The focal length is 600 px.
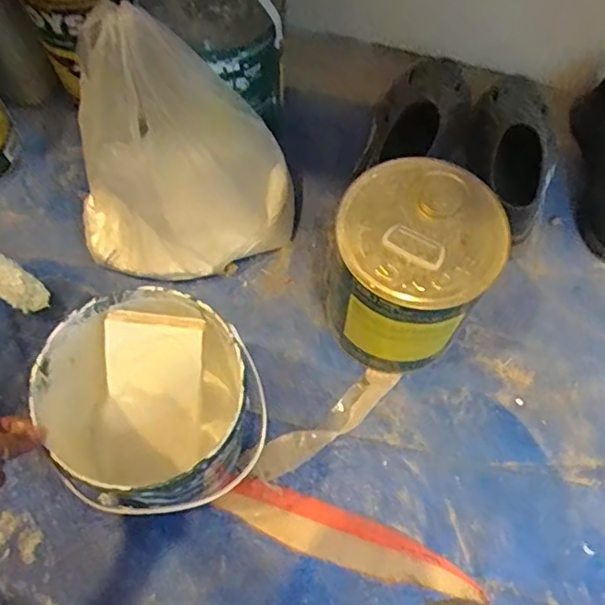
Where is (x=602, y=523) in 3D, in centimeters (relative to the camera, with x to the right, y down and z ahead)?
(32.6, 24.0, 64.8)

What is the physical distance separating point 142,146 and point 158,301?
184mm

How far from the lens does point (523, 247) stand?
78.4 centimetres

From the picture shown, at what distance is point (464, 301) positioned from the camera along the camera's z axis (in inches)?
21.53

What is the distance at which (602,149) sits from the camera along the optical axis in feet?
2.662

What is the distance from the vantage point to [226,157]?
0.686 metres

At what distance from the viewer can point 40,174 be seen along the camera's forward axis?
80.3 centimetres

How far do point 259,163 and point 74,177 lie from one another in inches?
10.49

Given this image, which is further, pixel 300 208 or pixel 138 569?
pixel 300 208

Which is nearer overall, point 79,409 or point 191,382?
point 191,382

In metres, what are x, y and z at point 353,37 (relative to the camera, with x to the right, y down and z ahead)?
(0.070, -0.363, 0.815)

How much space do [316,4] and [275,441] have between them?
54.8 cm

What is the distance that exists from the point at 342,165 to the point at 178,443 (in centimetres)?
46.5

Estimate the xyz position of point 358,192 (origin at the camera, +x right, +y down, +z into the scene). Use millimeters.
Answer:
(55, -107, 583)

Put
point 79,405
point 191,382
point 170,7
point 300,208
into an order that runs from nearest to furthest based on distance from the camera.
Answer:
point 191,382
point 79,405
point 170,7
point 300,208

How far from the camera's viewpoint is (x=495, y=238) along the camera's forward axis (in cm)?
56.2

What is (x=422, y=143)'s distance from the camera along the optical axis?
75.8 centimetres

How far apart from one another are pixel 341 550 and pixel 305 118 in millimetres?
552

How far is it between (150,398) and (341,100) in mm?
502

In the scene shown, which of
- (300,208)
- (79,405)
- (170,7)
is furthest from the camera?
(300,208)

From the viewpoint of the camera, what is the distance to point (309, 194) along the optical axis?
0.838 m

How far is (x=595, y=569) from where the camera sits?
0.631m

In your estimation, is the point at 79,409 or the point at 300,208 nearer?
the point at 79,409
